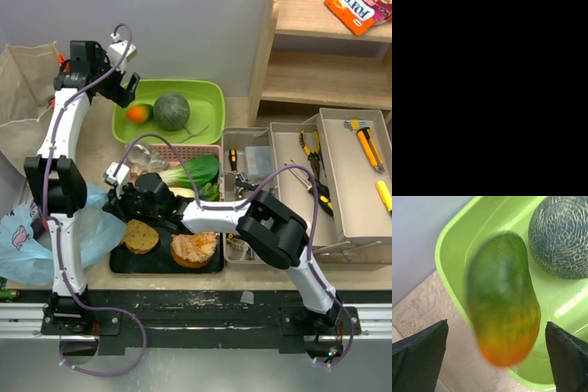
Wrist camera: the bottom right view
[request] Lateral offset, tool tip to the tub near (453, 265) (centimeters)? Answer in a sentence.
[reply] With respect to the gripper tips, the lateral displacement of the tub near (453, 265) is 7.5 cm left.
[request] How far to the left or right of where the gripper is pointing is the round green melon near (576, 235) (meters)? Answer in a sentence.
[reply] Taken left-right from the claw, the round green melon near (576, 235) is located 0.084 m right.
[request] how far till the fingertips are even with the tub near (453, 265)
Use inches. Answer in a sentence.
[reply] Moving straight along its axis, the tool tip reaches the level of the tub near (453, 265) after 5.5 in.
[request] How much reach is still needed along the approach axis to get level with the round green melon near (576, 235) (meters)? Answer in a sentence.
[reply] The forward distance from the fingertips along the gripper's axis to the round green melon near (576, 235) is 0.092 m.
